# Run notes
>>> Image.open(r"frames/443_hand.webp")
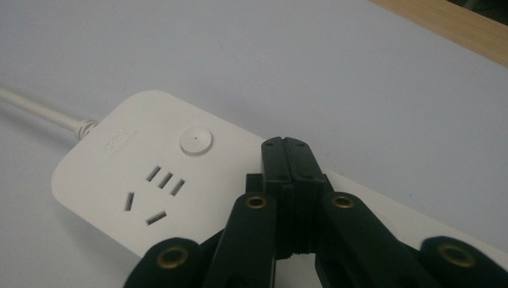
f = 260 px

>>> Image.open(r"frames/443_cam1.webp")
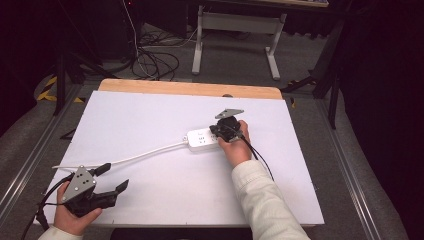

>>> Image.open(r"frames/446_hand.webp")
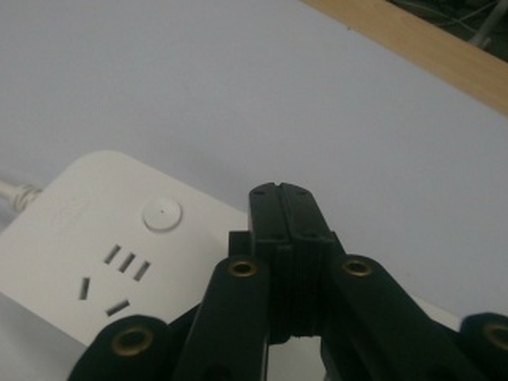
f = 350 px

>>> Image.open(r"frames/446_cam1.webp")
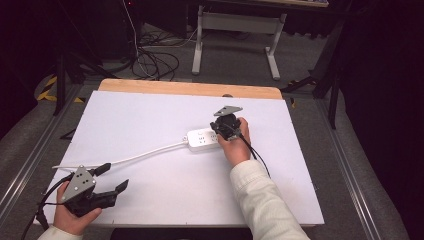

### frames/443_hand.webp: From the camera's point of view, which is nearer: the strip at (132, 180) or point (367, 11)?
The strip at (132, 180).

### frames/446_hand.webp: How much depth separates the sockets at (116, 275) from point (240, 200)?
5.8cm.

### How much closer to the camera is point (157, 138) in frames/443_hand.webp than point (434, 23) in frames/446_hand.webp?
131.1cm.

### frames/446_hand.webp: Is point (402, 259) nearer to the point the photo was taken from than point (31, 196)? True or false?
False.

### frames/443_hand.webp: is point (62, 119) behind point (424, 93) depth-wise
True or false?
False.

